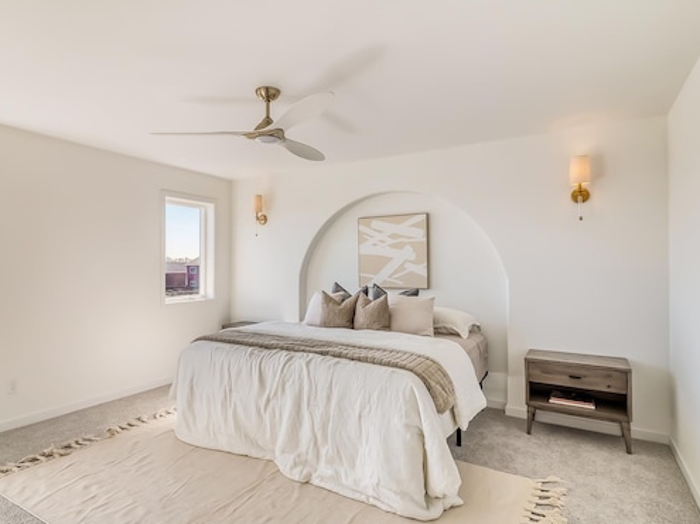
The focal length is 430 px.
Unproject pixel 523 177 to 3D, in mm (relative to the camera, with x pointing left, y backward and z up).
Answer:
(-1485, -3861, 732)

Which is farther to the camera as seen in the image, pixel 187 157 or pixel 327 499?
pixel 187 157

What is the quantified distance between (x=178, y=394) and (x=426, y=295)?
253 centimetres

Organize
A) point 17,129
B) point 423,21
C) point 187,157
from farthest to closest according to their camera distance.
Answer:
point 187,157 > point 17,129 > point 423,21

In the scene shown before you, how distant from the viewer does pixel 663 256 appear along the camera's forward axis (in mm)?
3410

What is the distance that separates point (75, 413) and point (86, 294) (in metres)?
1.06

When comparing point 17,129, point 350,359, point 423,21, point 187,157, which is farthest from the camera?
point 187,157

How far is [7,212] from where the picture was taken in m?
3.16

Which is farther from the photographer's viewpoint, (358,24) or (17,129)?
(17,129)

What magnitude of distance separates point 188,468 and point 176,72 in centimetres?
244

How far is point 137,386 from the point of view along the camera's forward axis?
418 centimetres

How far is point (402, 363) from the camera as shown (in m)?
2.49

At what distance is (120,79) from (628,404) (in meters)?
3.97

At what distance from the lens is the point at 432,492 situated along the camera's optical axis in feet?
7.36

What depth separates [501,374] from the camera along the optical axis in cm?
402

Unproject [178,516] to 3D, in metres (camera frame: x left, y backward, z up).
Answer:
(0.89, -2.11, -1.32)

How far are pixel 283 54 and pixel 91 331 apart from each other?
312 centimetres

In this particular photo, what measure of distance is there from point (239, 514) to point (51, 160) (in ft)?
10.7

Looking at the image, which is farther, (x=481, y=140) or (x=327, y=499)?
(x=481, y=140)

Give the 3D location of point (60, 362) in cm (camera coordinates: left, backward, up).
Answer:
(257, -352, -89)

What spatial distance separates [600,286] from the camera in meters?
3.59

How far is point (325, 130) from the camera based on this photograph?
3517 mm

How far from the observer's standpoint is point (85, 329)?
147 inches
